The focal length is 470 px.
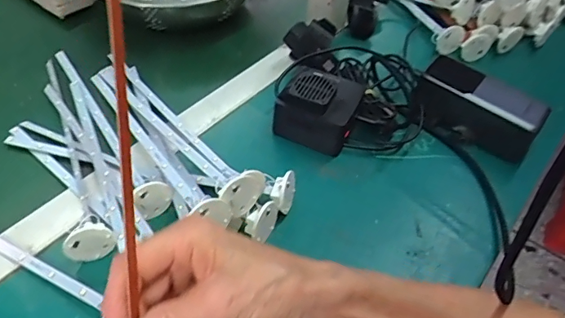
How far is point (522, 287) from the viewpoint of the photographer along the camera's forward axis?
1.248 meters

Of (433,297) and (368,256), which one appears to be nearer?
(433,297)

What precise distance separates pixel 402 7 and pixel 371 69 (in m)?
0.217

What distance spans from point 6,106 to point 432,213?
1.498 feet

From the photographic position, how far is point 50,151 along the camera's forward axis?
0.463 meters

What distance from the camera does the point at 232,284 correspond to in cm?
24.5

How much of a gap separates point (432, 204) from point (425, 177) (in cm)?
3.6

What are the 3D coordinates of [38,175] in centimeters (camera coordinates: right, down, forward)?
(-23.4, 1.6, 44.7)

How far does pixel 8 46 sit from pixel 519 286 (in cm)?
128.5

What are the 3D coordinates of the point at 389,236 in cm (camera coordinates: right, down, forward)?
(9.7, 7.0, 42.3)

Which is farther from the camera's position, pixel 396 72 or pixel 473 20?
pixel 473 20

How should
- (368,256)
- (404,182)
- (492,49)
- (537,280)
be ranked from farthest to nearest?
(537,280)
(492,49)
(404,182)
(368,256)

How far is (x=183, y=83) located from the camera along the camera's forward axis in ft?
2.097

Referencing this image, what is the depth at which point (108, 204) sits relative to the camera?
41.3cm

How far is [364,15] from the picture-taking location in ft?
2.089

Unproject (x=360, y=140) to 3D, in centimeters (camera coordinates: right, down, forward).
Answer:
(8.2, -1.9, 49.0)

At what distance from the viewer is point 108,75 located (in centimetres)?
55.1

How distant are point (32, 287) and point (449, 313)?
0.308 meters

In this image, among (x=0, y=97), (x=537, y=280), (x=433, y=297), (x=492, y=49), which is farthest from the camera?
(x=537, y=280)

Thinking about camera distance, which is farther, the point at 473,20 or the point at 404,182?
the point at 473,20

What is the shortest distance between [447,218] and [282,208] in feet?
0.516

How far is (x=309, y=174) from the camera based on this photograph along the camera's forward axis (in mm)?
469

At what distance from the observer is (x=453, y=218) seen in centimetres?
43.6
